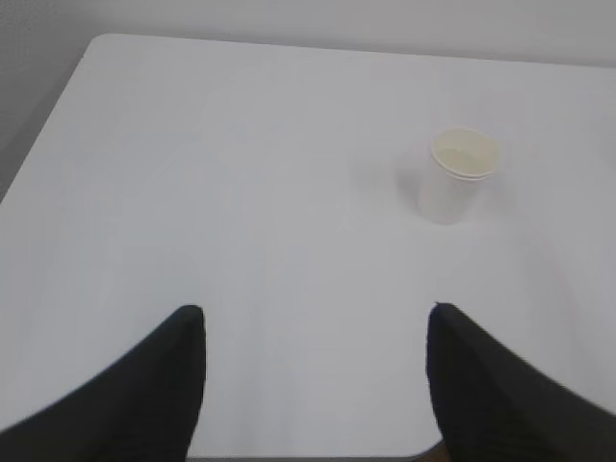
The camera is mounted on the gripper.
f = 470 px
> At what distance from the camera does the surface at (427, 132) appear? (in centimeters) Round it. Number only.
62
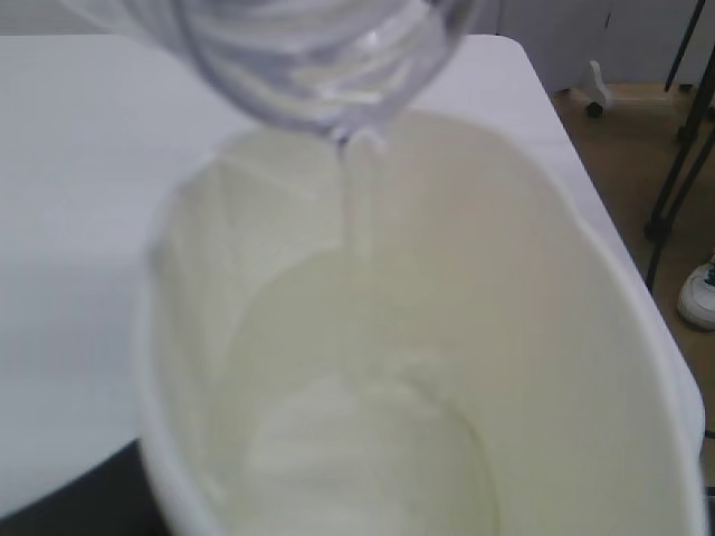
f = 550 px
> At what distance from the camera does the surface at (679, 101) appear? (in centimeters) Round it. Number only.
180
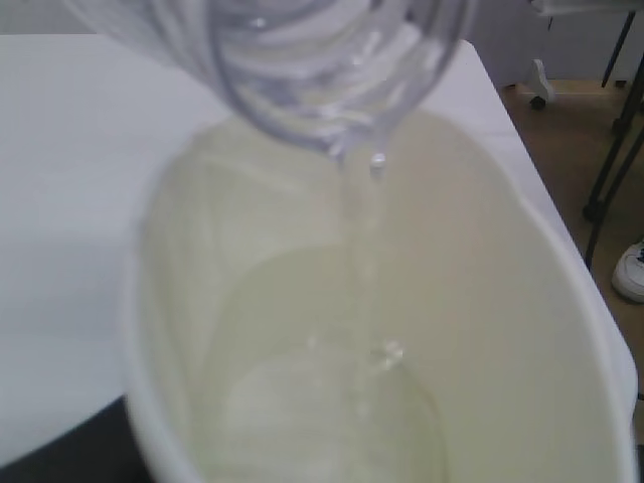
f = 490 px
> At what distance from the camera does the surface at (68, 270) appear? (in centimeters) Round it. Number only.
26
